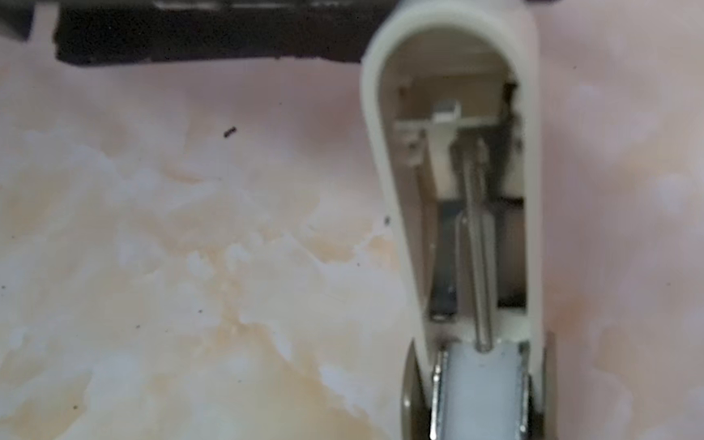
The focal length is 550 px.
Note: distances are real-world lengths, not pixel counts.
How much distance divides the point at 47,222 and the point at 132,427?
0.077m

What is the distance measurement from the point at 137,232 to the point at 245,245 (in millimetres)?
35

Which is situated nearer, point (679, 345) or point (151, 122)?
point (679, 345)

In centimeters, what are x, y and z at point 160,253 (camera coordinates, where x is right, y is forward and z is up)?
(-5.1, 16.7, -1.0)

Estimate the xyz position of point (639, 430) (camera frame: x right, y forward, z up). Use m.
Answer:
(0.058, 0.096, -0.039)

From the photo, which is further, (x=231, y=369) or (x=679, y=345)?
(x=231, y=369)

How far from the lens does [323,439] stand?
0.119m

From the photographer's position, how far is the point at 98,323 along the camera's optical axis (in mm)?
159

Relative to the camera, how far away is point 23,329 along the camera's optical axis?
0.167 m

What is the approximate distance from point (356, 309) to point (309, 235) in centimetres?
2.7

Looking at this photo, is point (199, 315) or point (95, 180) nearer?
point (199, 315)

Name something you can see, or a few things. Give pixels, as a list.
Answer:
- small cream stapler (477,365)

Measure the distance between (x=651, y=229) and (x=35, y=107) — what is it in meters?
0.209

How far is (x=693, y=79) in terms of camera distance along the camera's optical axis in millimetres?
141

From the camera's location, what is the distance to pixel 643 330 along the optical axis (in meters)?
0.108

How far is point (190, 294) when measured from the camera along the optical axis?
155 mm

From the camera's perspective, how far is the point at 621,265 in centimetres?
11.8

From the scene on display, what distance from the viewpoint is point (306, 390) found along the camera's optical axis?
127 millimetres
